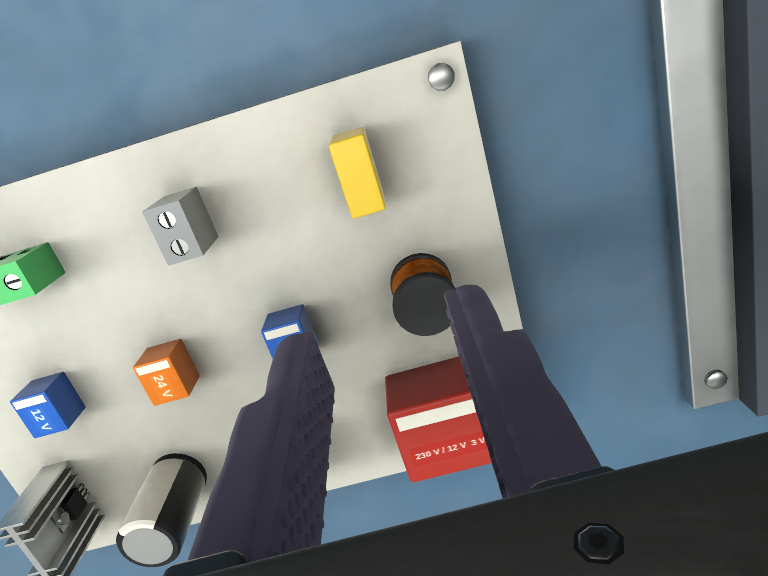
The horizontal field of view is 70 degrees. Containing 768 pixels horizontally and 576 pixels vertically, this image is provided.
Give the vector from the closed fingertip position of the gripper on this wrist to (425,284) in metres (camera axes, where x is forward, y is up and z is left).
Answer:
(0.040, 0.016, -0.014)

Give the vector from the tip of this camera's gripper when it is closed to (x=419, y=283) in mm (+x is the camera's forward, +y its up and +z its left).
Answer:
(39, 16, -11)

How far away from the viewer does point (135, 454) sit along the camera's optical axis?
0.808 ft

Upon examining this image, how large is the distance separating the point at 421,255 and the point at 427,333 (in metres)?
0.031

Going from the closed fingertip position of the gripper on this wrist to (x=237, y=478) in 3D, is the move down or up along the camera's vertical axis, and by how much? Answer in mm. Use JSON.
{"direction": "down", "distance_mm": 20}

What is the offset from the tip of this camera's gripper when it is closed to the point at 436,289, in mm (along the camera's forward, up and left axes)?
(40, 14, -18)

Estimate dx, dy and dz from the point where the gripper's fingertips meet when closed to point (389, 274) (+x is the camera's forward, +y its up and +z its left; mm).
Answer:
(64, 20, -1)

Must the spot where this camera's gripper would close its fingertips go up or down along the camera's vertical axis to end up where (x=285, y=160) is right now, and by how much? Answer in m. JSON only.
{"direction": "up", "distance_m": 0.060}

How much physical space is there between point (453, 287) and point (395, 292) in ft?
0.067

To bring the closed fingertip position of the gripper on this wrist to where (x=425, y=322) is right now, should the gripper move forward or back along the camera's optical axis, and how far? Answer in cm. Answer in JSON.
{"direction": "forward", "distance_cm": 4.5}

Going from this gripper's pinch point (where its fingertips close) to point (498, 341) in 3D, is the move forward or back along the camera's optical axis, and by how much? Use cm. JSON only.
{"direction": "back", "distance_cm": 3.7}

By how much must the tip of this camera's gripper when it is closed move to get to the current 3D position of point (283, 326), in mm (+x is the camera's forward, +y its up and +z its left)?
(54, 0, 39)

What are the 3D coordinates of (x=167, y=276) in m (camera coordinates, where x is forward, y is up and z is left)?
(0.213, 0.004, 0.084)

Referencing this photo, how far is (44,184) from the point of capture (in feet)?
0.650

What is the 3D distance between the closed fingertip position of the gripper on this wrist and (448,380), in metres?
0.072

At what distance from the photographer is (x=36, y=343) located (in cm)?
22.3

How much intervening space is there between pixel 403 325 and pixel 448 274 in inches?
1.07

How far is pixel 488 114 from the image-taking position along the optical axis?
204mm

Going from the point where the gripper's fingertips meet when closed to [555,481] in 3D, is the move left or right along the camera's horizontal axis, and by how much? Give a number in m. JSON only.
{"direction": "right", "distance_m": 0.023}

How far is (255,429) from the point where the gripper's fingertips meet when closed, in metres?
0.050
